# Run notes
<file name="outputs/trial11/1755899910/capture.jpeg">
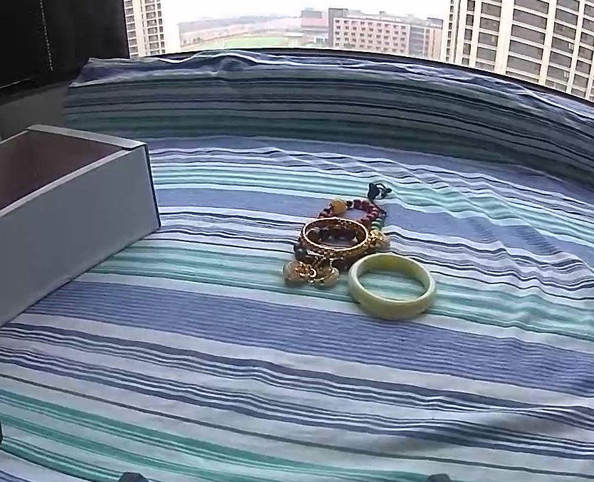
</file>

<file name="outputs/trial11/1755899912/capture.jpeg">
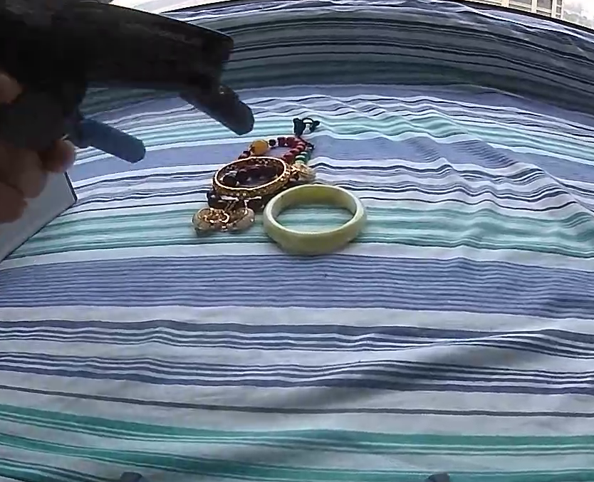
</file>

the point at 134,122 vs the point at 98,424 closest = The point at 98,424.
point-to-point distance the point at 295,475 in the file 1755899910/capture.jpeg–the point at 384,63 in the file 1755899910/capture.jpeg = 26 inches.
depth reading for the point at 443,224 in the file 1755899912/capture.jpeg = 13 inches.
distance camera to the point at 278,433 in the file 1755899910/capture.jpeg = 10 inches.
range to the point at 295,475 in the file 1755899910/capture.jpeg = 9 inches.
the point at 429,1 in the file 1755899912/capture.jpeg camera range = 24 inches.
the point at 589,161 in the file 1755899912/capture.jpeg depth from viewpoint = 17 inches.
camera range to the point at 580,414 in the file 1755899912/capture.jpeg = 7 inches.
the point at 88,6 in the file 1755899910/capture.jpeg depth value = 32 inches.
